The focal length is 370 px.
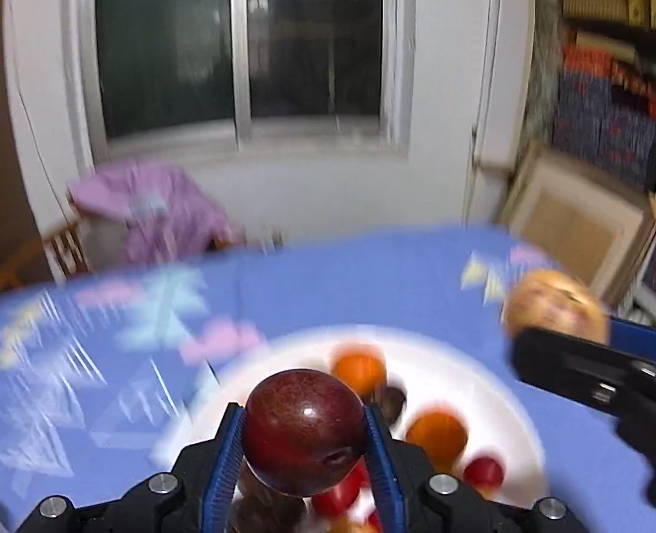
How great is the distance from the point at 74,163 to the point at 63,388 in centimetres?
106.7

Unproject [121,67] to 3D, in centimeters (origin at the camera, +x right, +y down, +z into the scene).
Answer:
(-71.2, -75.3, 106.0)

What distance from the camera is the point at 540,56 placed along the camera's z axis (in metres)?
1.186

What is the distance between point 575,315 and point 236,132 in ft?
4.375

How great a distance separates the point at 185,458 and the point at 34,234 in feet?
4.516

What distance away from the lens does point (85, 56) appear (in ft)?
3.145

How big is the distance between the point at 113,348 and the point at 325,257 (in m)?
0.295

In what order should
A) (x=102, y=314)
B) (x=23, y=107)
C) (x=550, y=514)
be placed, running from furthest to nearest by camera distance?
(x=23, y=107) → (x=102, y=314) → (x=550, y=514)

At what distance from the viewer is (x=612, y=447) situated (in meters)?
0.252

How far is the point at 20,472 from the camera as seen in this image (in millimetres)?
202

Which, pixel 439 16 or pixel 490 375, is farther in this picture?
pixel 439 16

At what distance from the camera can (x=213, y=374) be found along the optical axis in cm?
32.6

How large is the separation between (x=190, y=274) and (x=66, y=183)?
3.216 ft

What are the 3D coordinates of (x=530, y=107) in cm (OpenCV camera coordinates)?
(84.8, -69.7, 130.1)

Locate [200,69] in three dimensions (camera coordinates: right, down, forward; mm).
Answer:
(-431, -719, 1145)

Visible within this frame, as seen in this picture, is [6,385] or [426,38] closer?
[6,385]

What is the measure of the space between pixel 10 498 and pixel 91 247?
113.5 centimetres

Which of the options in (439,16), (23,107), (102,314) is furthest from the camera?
(439,16)

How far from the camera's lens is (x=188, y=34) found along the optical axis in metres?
1.068

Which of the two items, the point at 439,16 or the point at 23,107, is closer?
the point at 23,107

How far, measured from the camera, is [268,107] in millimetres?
1269

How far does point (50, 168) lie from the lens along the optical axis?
3.274 feet

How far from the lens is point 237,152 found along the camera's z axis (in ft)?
4.088
